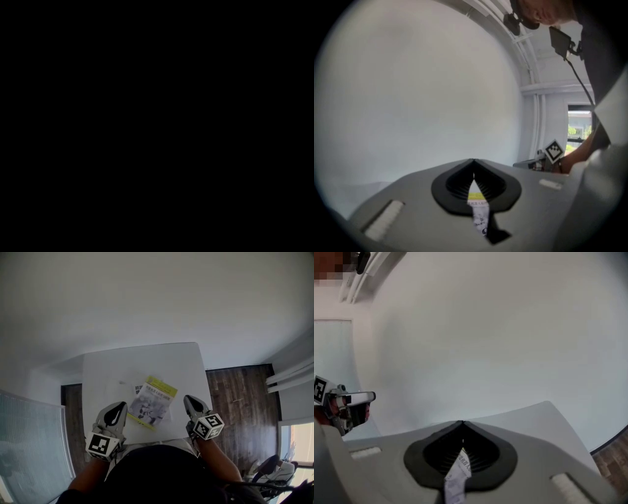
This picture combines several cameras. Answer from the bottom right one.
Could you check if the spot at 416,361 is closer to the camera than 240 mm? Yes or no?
no
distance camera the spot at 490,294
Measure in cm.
31.4 cm
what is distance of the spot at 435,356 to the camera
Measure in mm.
477 mm
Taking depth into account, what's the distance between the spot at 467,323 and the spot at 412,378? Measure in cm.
50.1 cm
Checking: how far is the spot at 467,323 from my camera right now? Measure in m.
0.380 m
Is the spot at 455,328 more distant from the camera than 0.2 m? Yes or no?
yes
